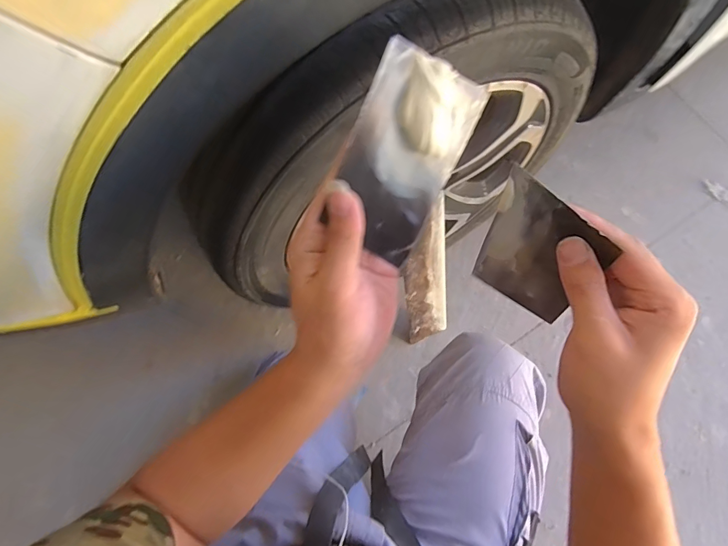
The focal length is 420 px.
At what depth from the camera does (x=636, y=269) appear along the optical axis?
221 millimetres

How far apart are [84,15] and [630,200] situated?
115.1 centimetres

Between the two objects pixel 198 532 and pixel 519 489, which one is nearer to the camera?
pixel 198 532

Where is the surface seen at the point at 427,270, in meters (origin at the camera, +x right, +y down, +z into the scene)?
(0.123, -0.005, 0.778)

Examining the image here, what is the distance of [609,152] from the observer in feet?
3.482

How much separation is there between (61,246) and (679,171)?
1298mm

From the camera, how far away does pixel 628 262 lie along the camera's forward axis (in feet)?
0.731

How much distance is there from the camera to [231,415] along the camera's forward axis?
0.330 m

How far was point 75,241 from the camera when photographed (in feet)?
1.133

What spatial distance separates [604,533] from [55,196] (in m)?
0.438

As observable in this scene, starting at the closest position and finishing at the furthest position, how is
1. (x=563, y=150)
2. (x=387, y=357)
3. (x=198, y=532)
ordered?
(x=198, y=532) < (x=387, y=357) < (x=563, y=150)

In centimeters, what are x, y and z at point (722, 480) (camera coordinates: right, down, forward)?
(73.7, 42.5, 80.6)

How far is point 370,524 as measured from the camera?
47.8 centimetres

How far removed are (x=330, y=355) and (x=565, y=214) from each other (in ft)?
0.531

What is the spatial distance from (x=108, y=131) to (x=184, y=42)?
0.076 metres

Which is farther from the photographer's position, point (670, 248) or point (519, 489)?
point (670, 248)

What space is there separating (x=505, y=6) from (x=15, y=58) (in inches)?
15.29

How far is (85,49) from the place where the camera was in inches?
8.90

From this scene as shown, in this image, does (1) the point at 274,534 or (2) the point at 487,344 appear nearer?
(1) the point at 274,534

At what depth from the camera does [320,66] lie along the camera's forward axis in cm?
39.9

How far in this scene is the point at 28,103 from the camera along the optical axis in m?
0.239

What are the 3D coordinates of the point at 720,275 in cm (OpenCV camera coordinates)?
(85.1, 0.7, 93.7)

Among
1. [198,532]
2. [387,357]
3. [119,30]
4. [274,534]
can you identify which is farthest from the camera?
[387,357]
